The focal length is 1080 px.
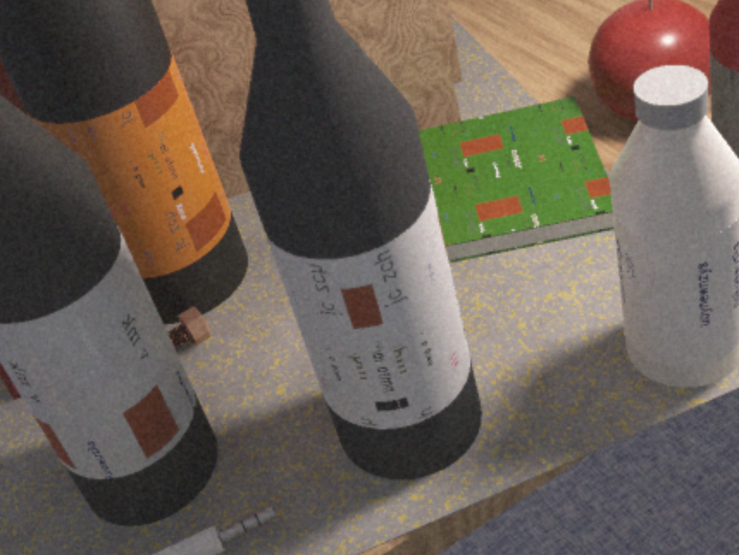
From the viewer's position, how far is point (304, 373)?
2.006 ft

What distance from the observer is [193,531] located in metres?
0.548

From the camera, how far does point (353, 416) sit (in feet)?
1.704

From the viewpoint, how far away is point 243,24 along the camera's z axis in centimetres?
66.7

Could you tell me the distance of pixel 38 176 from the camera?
1.426 ft

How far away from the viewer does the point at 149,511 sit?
1.806 ft

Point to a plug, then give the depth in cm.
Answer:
(197, 548), 52.6 cm

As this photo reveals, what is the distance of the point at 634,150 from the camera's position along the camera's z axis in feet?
1.574

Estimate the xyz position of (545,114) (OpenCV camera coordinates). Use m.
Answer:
(0.117, -0.108, 0.716)

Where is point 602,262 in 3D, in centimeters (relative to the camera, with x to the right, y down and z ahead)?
(13.3, -0.9, 62.6)

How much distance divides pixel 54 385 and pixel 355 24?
0.322 m

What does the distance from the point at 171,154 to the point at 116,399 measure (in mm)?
158

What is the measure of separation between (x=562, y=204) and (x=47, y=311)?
0.322 meters

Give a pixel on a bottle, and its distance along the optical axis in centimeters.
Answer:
(40, 264), 44.2 centimeters

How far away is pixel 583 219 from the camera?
639 millimetres
